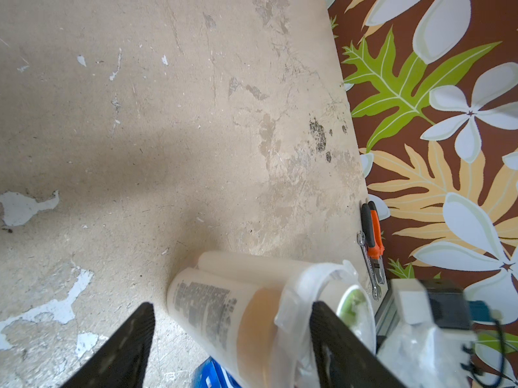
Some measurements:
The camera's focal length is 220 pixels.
the white bottle at column 211, row 312 approach depth from the jaw tips: 0.030 meters
the white bottle at column 211, row 312 L/R of the jaws: Left
